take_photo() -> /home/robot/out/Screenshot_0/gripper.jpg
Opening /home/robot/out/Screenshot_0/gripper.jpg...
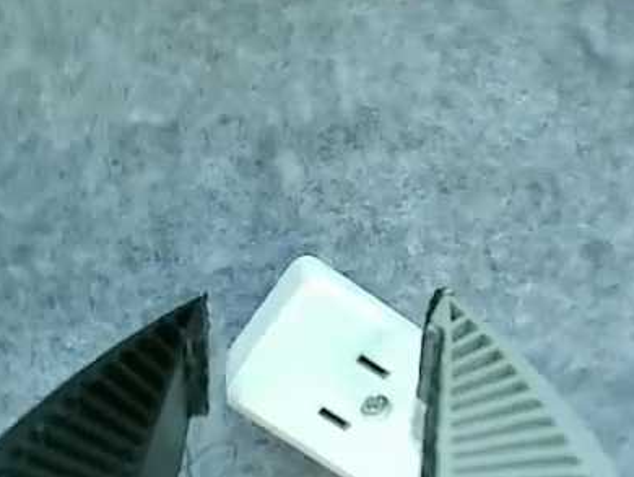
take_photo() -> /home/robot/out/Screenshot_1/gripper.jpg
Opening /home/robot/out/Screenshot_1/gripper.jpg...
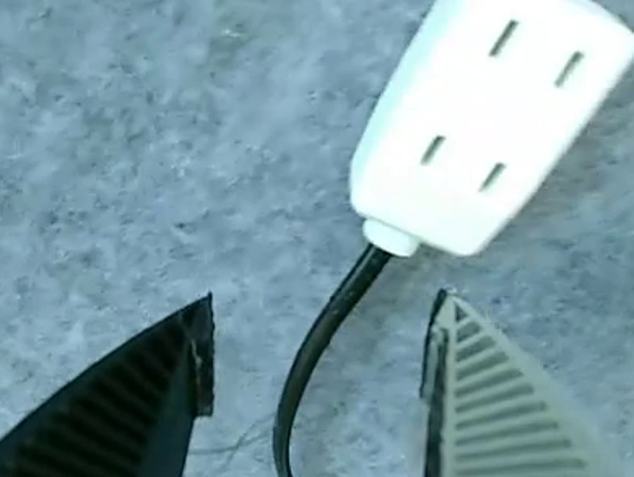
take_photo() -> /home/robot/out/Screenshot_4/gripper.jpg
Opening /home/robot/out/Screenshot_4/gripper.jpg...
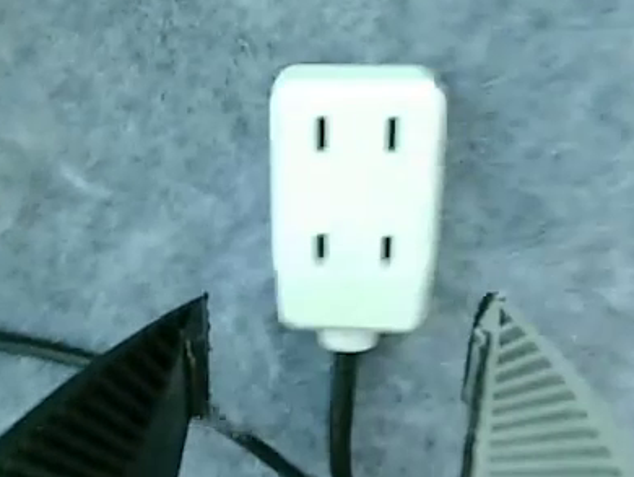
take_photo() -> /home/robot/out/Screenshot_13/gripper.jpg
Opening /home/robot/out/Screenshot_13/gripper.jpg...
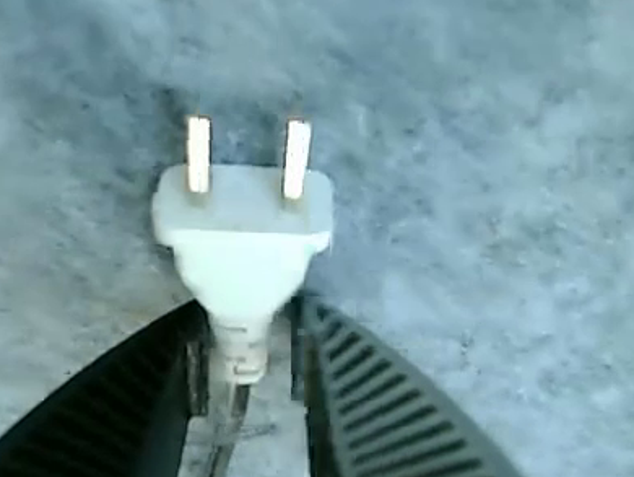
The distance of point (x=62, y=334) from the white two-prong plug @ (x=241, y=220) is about 5 centimeters.
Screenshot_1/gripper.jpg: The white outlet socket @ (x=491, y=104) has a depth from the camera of 13 centimeters.
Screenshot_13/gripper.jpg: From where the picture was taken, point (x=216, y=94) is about 10 centimeters away.
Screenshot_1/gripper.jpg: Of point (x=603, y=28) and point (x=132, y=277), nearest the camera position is point (x=603, y=28).
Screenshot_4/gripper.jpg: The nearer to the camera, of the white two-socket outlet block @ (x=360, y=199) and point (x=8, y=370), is the white two-socket outlet block @ (x=360, y=199).
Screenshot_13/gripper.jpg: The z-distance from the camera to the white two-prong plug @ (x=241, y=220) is 10 centimeters.
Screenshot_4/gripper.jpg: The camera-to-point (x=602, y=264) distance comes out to 16 centimeters.
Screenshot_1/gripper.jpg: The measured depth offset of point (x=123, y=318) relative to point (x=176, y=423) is 7 centimeters.
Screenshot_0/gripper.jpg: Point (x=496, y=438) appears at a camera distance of 10 centimeters.
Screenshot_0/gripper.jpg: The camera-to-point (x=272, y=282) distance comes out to 15 centimeters.
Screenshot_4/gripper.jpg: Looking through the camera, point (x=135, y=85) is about 14 centimeters away.
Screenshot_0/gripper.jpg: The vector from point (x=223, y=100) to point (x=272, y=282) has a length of 4 centimeters.
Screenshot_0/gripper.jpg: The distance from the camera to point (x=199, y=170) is 15 centimeters.
